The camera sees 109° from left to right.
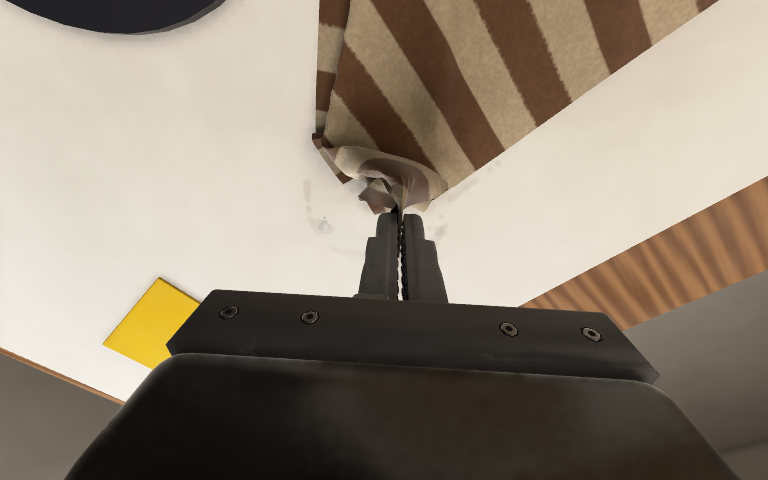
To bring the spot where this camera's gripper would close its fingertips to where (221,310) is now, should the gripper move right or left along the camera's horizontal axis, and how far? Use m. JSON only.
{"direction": "left", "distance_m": 0.051}

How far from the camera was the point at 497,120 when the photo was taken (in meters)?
0.199

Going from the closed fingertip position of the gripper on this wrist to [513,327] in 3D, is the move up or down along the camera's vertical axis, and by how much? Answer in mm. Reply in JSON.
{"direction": "down", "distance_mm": 29}

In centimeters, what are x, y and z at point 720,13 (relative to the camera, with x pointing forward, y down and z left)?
(16.5, -13.5, -20.0)

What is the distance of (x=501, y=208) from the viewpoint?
0.234m

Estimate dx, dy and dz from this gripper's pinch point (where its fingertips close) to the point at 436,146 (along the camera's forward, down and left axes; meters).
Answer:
(0.039, -0.061, -0.029)

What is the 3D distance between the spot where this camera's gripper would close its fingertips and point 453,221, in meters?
0.094

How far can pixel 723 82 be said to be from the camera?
7.20 inches

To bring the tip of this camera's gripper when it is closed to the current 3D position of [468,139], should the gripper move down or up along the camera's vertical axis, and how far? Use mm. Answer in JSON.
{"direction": "up", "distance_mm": 68}

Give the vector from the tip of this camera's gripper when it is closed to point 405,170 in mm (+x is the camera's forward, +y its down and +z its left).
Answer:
(-11, -31, -3)

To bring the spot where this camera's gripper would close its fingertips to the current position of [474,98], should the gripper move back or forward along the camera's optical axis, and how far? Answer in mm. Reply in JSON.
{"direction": "forward", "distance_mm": 29}

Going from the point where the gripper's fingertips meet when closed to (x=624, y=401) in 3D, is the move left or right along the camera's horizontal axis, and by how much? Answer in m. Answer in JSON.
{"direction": "right", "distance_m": 0.038}

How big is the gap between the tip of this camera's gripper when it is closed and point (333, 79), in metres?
0.114

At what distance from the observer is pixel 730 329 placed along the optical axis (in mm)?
1302

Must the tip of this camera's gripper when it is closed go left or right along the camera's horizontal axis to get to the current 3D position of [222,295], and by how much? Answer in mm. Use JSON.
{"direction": "left", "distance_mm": 53}

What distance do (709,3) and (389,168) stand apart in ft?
0.695

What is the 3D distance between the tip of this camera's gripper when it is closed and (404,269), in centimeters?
5.2

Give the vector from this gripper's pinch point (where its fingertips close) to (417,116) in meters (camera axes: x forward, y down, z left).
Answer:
(0.032, -0.080, -0.015)

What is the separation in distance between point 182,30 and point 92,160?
13.7cm

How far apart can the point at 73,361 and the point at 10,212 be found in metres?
0.229
